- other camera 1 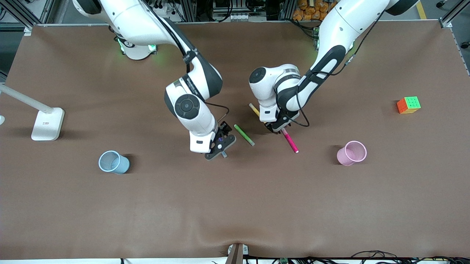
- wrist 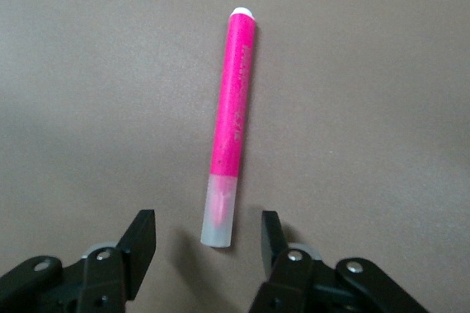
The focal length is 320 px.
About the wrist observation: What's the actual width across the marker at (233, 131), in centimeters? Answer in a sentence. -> In reality, the marker at (233, 131) is 1.6cm wide.
